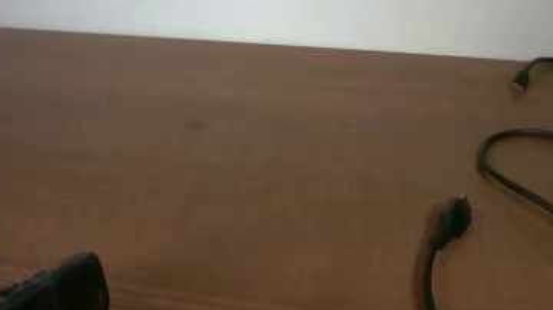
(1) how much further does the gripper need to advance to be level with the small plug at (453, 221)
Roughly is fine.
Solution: 22 cm
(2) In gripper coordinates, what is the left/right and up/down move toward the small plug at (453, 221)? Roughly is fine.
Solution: 7 cm to the right, 16 cm down
